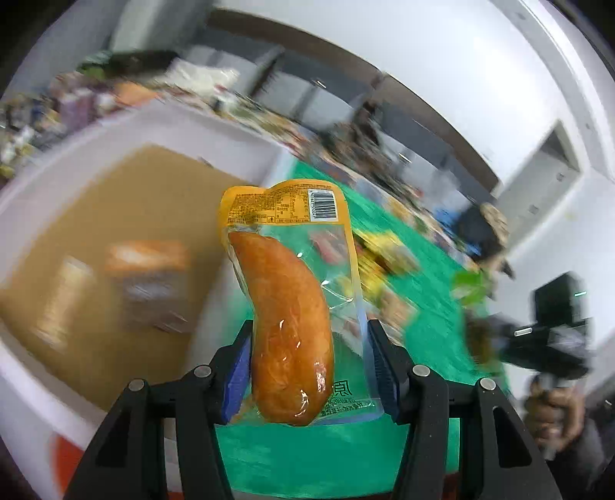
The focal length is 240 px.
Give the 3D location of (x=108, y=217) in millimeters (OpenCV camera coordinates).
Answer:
(-286, -68, 242)

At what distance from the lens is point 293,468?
184 millimetres

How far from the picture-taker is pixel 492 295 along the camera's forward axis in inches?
52.56

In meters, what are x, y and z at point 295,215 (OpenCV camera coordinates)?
(-0.009, -0.030, 0.140)

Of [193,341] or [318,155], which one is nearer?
[193,341]

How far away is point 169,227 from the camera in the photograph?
11.59 inches

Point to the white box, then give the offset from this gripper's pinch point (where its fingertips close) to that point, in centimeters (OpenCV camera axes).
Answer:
[246, 139], offset (-11.7, -26.7, 25.2)

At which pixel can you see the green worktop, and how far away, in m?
(423, 339), 0.426 m

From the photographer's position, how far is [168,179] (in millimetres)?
344

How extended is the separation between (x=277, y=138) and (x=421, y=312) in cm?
84.1

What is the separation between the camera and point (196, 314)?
244 mm

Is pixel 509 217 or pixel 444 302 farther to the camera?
pixel 509 217

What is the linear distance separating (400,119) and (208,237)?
137.7 cm

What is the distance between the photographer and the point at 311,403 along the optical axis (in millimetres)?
87

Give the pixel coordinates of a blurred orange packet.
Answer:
(148, 262)

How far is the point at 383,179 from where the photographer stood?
1.078 m

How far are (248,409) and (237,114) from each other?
1.114 m

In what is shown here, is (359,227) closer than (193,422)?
No

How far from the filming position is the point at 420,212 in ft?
4.058

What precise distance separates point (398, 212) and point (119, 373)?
3.612 feet

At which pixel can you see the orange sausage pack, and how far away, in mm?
[288,308], 103 mm
